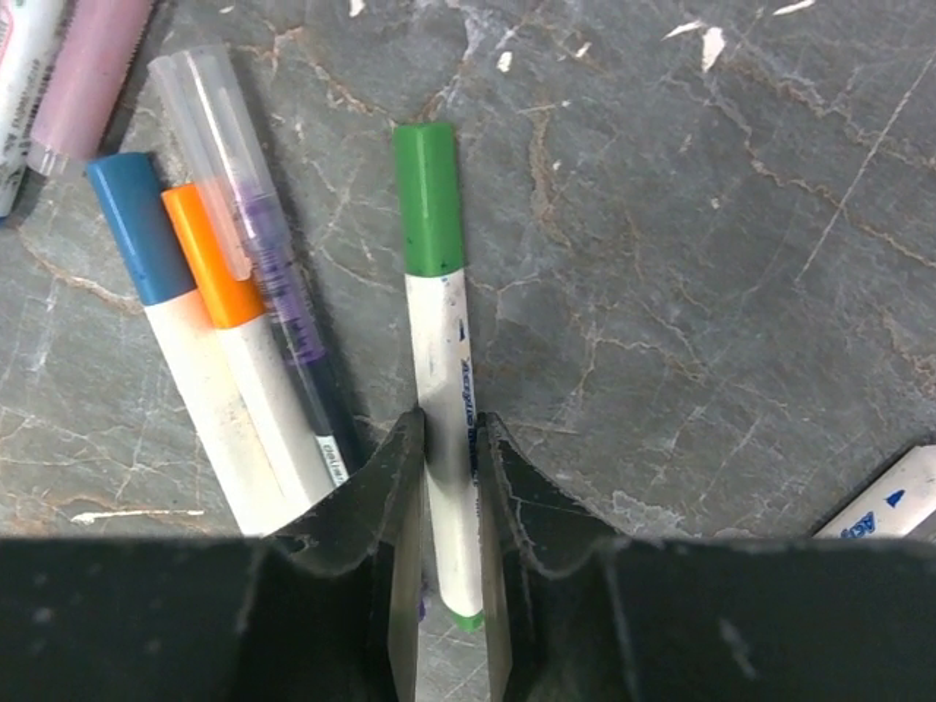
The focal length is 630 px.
Input: How much length does the green cap near 424,161 have?
Output: 30 millimetres
Input: how far apart the green cap near 424,161 and the orange pen cap near 231,296
Output: 49 millimetres
Input: How far is the green cap near 424,161 from where the picture was taken?
Output: 126 millimetres
